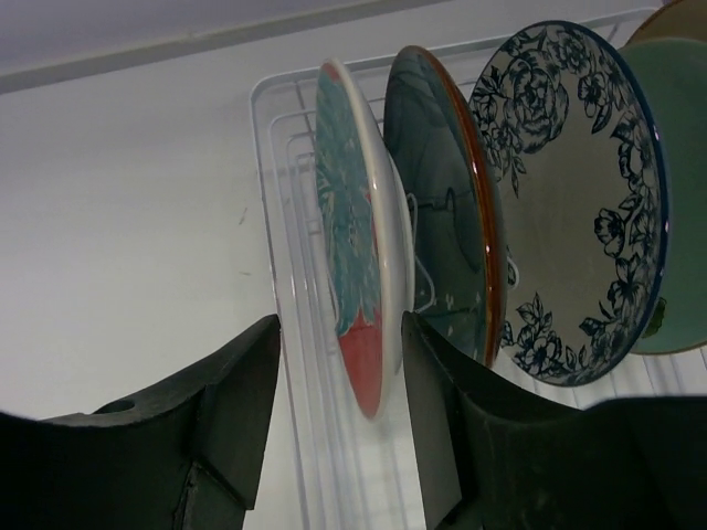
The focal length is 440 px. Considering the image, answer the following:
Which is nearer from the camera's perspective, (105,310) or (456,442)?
(456,442)

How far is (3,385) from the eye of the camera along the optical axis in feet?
1.262

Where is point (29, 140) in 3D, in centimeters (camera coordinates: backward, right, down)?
(-44.8, -33.9, -13.2)

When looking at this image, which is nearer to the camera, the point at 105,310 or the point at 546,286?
the point at 546,286

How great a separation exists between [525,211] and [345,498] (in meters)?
0.262

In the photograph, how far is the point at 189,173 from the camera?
16.91 inches

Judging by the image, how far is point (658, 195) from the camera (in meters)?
0.187

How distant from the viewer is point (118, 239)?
0.415m

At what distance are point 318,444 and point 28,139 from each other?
1.399ft

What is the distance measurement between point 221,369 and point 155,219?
1.209 feet

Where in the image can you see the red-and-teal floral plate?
(354, 221)

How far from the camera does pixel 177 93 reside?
45.4cm

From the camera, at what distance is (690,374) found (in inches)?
14.37

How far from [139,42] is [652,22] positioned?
18.64 inches

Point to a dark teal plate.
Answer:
[435,189]

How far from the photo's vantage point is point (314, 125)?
43.7cm

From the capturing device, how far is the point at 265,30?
47.0cm

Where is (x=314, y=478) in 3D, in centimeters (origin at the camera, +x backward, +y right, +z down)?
(-35.5, -3.4, 17.2)

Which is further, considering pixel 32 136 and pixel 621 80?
pixel 32 136
